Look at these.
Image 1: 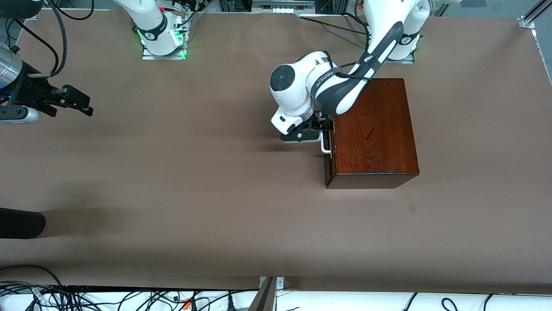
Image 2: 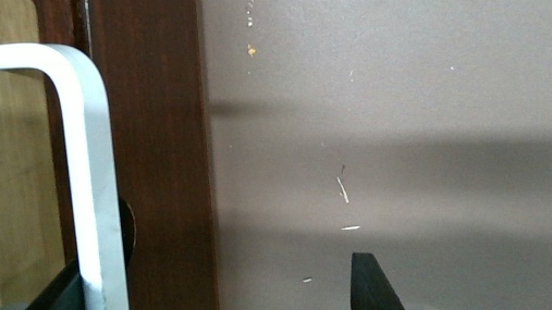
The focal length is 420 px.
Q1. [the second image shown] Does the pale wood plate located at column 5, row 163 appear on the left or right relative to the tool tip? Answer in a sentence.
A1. That's left.

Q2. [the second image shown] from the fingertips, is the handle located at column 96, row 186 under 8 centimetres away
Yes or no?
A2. yes

